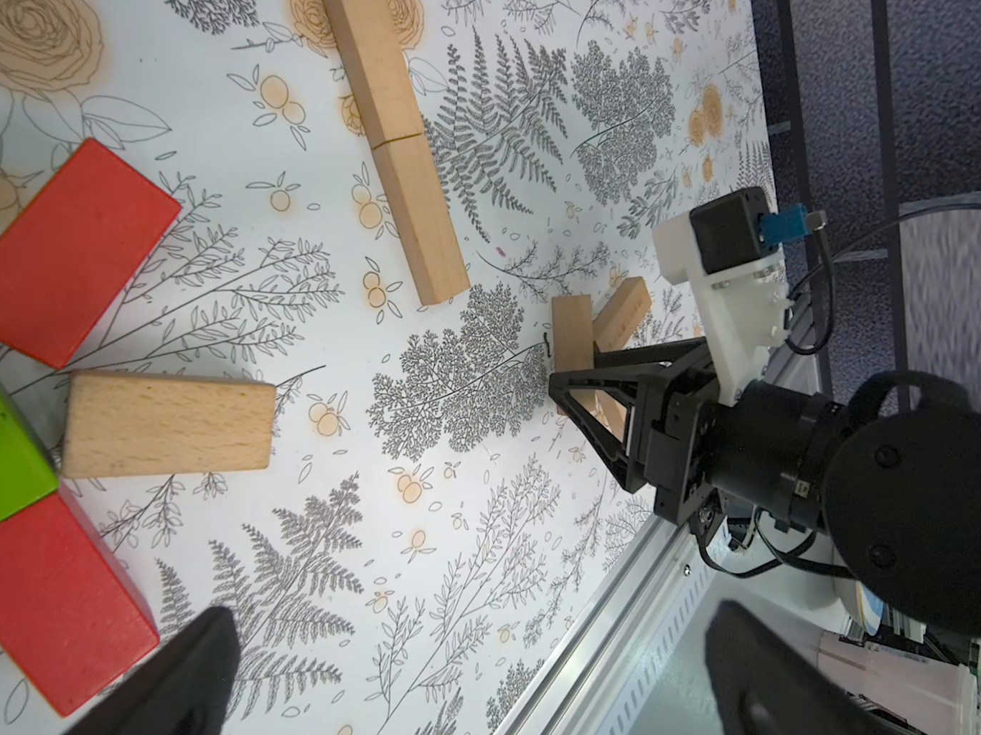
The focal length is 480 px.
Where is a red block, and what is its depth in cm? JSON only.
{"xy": [44, 282], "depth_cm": 13.5}
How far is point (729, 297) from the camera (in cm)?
23.9
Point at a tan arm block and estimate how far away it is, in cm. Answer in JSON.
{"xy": [144, 425], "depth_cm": 15.2}
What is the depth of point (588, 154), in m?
0.34
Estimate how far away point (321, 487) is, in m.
0.22
